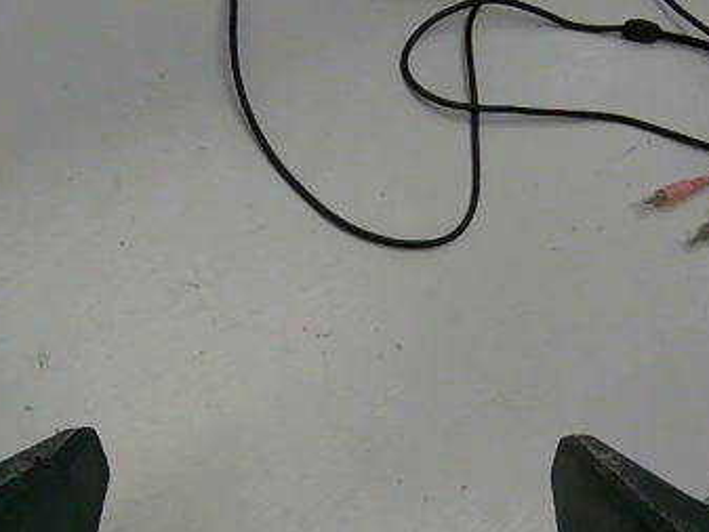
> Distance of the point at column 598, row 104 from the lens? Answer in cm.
about 43.7 centimetres
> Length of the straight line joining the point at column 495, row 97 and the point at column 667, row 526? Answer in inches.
about 13.7 inches
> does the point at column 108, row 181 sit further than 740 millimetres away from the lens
nope
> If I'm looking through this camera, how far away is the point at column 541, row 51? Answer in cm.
about 44.0 centimetres
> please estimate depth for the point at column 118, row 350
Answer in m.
about 0.323 metres
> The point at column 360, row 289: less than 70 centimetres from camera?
yep
